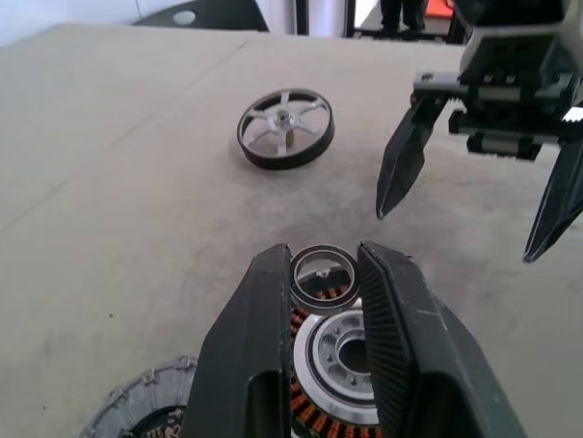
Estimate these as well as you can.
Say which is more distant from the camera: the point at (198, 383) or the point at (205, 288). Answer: the point at (205, 288)
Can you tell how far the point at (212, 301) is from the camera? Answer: 0.213m
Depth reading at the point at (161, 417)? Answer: 0.149m
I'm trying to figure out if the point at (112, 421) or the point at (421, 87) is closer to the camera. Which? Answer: the point at (112, 421)
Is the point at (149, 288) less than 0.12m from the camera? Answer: no
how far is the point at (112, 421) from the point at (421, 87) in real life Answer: 0.216m
